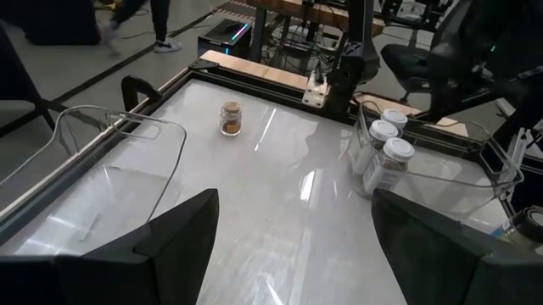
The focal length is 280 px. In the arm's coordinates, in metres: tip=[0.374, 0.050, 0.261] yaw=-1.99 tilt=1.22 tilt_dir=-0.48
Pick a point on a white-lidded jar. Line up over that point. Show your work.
White-lidded jar: at (383, 130)
Where the gripper would land: below the image
Error right in the image ≈ 0.196 m
Error up in the image ≈ 0.301 m
Image right, in the arm's axes = (cos(yaw), sin(yaw)) = (cos(-1.99), sin(-1.99)) = (-0.407, -0.913)
Image up, in the arm's axes = (-sin(yaw), cos(yaw)) = (0.913, -0.407)
Move = error right * image right + error up * image up = 0.196 * (-0.407, -0.913) + 0.301 * (0.913, -0.407) = (0.195, -0.301) m
New position = tip + move = (0.374, 0.050) + (0.195, -0.301) = (0.569, -0.251) m
Distance to move = sqrt(0.195^2 + (-0.301)^2) = 0.359 m
Lined up before moving (within 0.02 m)? 0.359 >= 0.02, so no
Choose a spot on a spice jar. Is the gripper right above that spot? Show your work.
Spice jar: at (231, 111)
Where the gripper would land: below the image
Error right in the image ≈ -0.063 m
Error up in the image ≈ 0.382 m
Image right, in the arm's axes = (cos(yaw), sin(yaw)) = (cos(-1.99), sin(-1.99)) = (-0.407, -0.913)
Image up, in the arm's axes = (-sin(yaw), cos(yaw)) = (0.913, -0.407)
Move = error right * image right + error up * image up = -0.063 * (-0.407, -0.913) + 0.382 * (0.913, -0.407) = (0.374, -0.098) m
New position = tip + move = (0.374, 0.050) + (0.374, -0.098) = (0.748, -0.048) m
Distance to move = sqrt(0.374^2 + (-0.098)^2) = 0.387 m
Lined up (within 0.02 m)? 0.387 >= 0.02, so no
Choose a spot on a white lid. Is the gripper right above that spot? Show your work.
White lid: at (399, 149)
Where the gripper would land: below the image
Error right in the image ≈ 0.208 m
Error up in the image ≈ 0.258 m
Image right, in the arm's axes = (cos(yaw), sin(yaw)) = (cos(-1.99), sin(-1.99)) = (-0.407, -0.913)
Image up, in the arm's axes = (-sin(yaw), cos(yaw)) = (0.913, -0.407)
Move = error right * image right + error up * image up = 0.208 * (-0.407, -0.913) + 0.258 * (0.913, -0.407) = (0.151, -0.295) m
New position = tip + move = (0.374, 0.050) + (0.151, -0.295) = (0.525, -0.245) m
Distance to move = sqrt(0.151^2 + (-0.295)^2) = 0.331 m
Lined up (within 0.02 m)? 0.331 >= 0.02, so no
